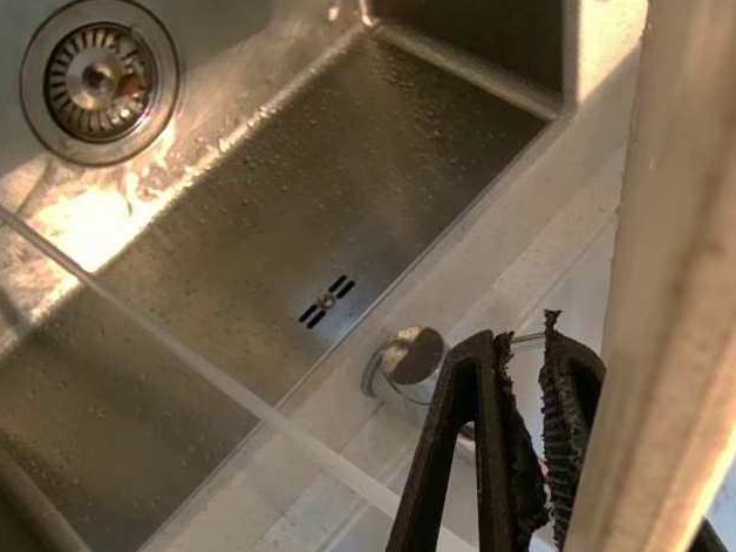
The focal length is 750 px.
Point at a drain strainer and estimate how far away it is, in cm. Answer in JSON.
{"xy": [101, 68], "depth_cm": 50.9}
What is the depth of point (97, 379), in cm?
55.0
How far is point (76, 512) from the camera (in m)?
0.51
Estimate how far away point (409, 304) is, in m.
0.56
